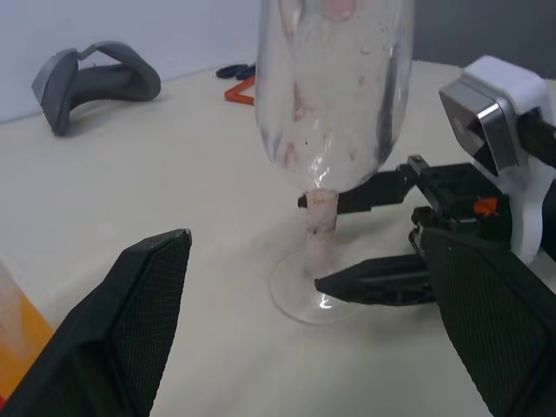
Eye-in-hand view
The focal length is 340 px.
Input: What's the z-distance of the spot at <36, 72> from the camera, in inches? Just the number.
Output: 20.5
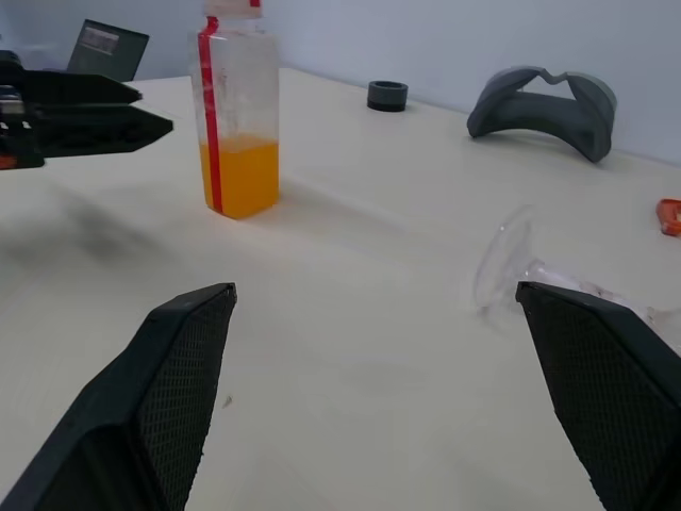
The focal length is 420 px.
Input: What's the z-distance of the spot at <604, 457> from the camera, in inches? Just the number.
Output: 2.7
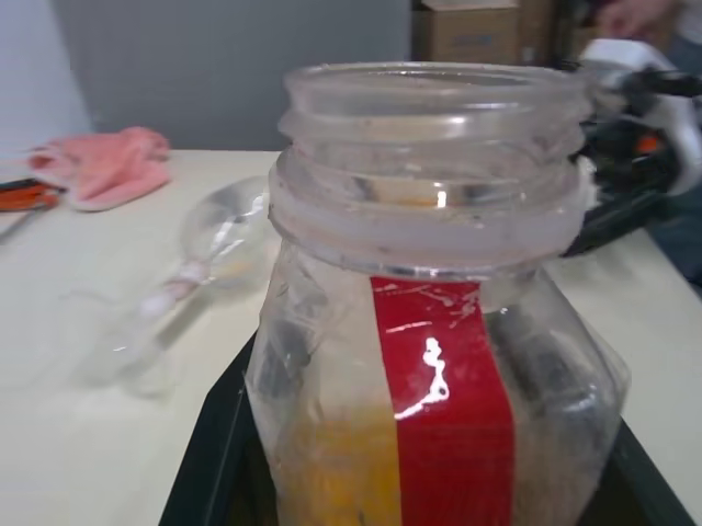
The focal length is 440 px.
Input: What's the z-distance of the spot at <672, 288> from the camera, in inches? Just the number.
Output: 11.9
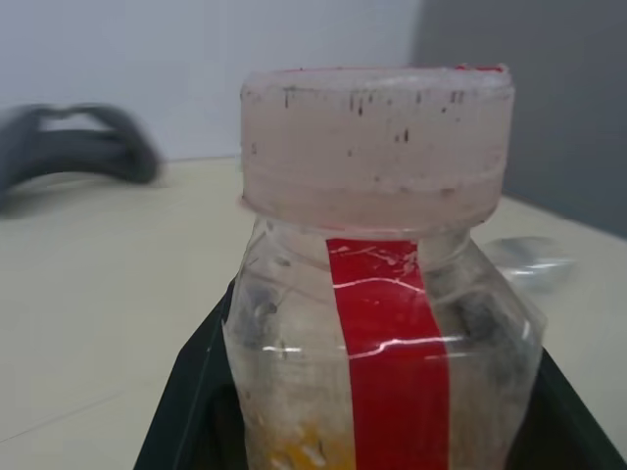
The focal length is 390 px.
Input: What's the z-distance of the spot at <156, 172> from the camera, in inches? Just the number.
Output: 19.7
